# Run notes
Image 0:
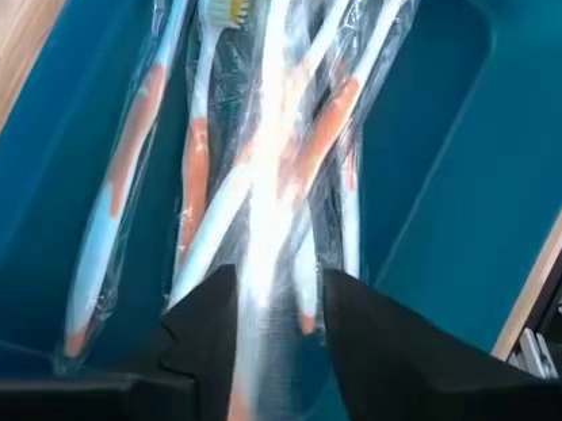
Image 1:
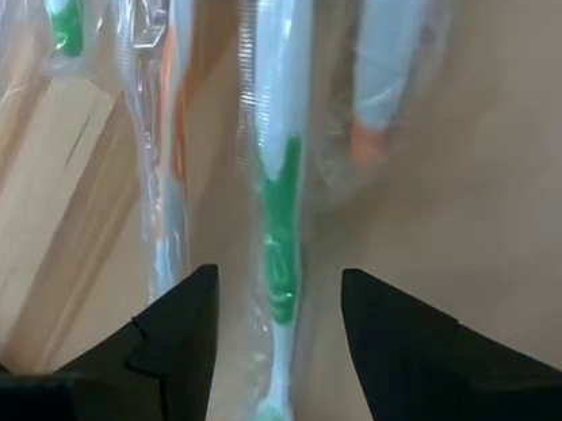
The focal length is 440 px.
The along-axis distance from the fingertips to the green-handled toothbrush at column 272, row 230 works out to 8 millimetres.
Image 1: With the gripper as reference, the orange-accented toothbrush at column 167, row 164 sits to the left.
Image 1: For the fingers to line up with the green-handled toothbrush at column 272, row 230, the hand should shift 2 millimetres left.
